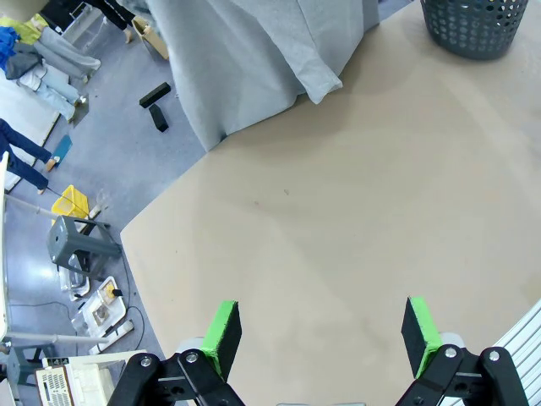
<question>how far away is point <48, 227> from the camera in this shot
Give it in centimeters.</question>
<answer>Approx. 218.7 cm.</answer>
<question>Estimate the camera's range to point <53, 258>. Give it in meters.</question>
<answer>Approx. 1.485 m.</answer>
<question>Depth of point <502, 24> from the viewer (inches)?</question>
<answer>Approx. 13.2 in.</answer>
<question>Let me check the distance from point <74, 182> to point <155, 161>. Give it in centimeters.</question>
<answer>Approx. 99.3 cm.</answer>
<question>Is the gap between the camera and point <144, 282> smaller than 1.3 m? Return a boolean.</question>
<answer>True</answer>
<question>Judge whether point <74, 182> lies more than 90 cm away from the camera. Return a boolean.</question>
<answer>True</answer>
